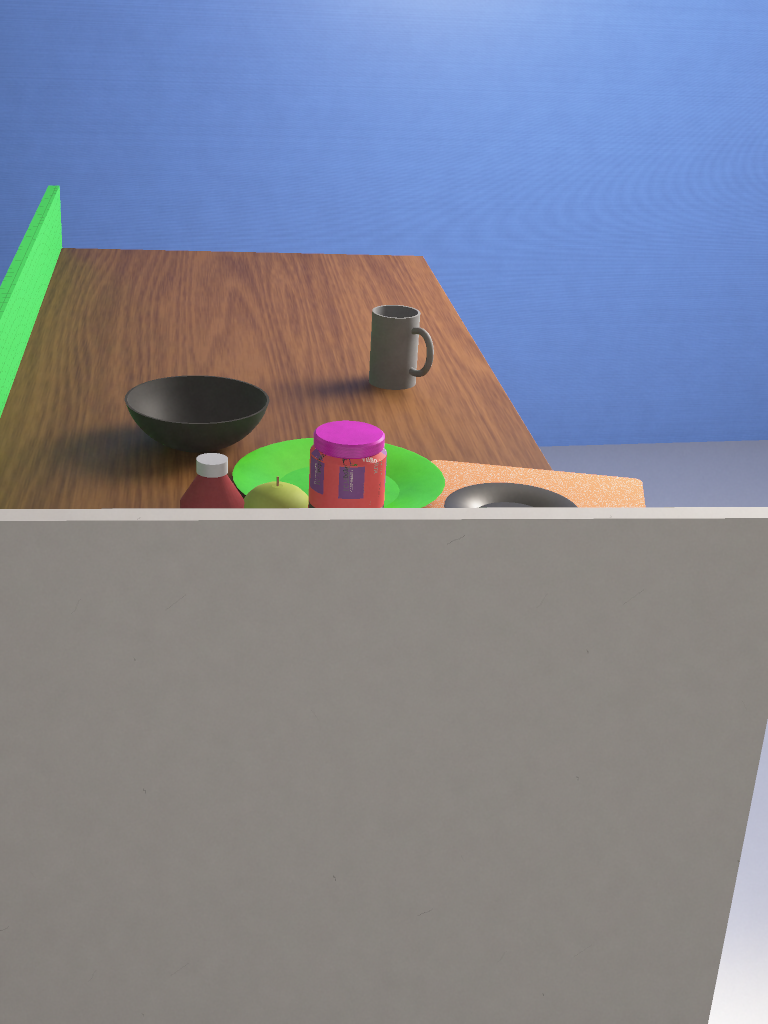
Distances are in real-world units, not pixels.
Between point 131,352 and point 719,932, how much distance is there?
124.1 centimetres

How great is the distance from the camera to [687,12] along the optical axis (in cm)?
377.7

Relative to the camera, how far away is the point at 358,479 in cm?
135.7

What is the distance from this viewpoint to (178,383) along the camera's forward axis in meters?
1.788

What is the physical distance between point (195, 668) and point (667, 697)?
366 millimetres

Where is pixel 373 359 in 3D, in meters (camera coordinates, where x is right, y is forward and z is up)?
(-0.015, 1.955, 0.216)

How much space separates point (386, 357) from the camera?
6.362ft

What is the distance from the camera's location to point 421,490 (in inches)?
62.80

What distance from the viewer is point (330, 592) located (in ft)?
3.286

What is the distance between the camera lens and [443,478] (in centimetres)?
161.4

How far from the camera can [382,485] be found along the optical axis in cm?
138.3

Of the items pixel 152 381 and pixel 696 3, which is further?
pixel 696 3

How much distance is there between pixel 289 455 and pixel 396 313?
39.6 cm

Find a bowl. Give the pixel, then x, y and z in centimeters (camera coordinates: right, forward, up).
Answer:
(197, 408), at (-24.2, 179.0, 13.4)

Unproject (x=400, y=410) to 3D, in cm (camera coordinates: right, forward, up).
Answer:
(2.2, 188.1, 13.8)

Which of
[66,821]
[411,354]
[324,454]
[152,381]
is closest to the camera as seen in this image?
[66,821]

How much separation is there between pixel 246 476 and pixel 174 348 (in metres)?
0.543

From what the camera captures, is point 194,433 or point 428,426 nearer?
point 194,433
